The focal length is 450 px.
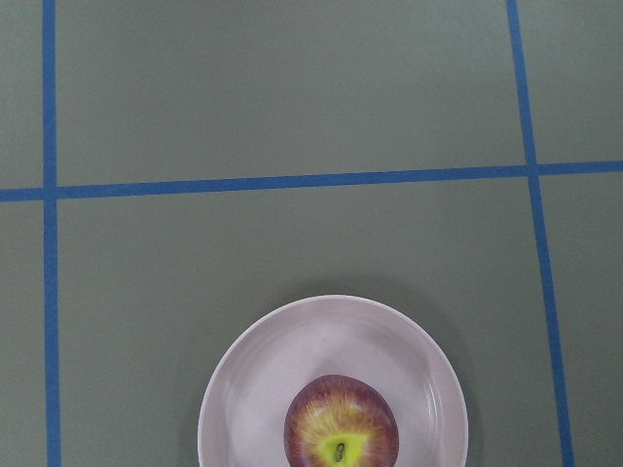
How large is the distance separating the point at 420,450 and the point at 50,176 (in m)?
0.365

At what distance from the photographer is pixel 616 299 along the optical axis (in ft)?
1.278

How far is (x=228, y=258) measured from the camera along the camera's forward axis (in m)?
0.365

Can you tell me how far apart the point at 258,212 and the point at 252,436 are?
0.175m

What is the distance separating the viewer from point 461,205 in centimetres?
38.7

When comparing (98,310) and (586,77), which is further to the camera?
(586,77)

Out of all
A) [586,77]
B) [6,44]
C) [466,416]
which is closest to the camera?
[466,416]

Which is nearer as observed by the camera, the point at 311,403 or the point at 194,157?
the point at 311,403

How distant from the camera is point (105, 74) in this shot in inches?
14.64

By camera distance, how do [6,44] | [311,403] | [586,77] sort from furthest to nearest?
[586,77] > [6,44] > [311,403]

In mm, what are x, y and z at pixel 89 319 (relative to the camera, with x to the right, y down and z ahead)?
(-173, 65, 351)

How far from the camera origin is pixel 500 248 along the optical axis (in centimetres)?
38.6

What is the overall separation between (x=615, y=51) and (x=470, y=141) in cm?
17.0

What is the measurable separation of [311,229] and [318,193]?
31 millimetres

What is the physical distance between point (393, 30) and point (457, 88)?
0.247ft

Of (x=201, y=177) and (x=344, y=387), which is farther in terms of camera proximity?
(x=201, y=177)

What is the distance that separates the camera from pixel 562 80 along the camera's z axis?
1.337 feet

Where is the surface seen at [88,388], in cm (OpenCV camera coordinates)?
(-17.1, 11.7, 34.5)

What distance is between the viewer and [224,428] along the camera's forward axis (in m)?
0.340

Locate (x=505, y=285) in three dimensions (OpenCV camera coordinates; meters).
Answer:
(0.164, 0.042, 0.383)

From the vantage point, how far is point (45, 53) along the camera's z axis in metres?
0.369

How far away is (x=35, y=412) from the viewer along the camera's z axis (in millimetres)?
340

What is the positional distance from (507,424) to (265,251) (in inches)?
9.63
